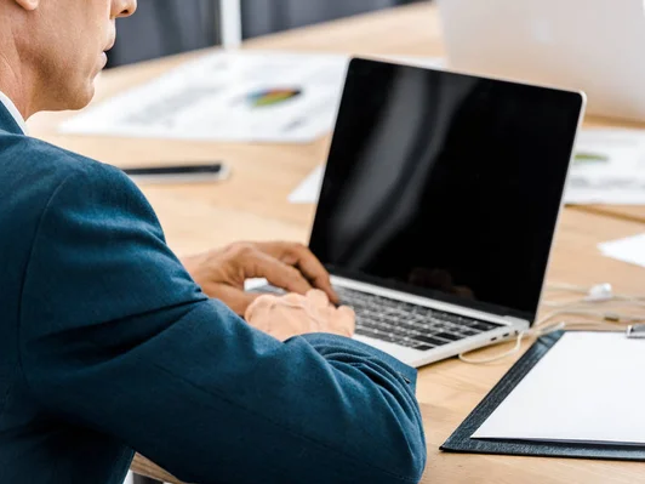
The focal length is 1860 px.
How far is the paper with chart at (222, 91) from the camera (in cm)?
249.6
